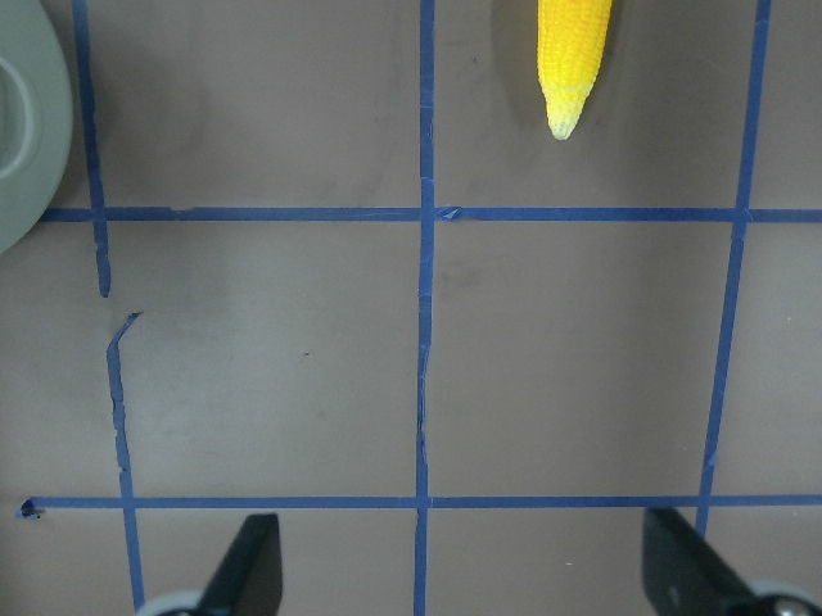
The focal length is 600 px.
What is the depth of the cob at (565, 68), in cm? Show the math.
Physical size ≈ 3.8 cm
Edges: (538, 68), (597, 70)
Size in the image = √((597 - 538)² + (70 - 68)²) = 59 px
Depth = focal length × physical size / size in the image = 600 × 3.8 / 59 = 38.6 cm
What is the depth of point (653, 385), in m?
0.48
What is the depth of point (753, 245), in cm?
45.1
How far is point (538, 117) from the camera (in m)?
0.43
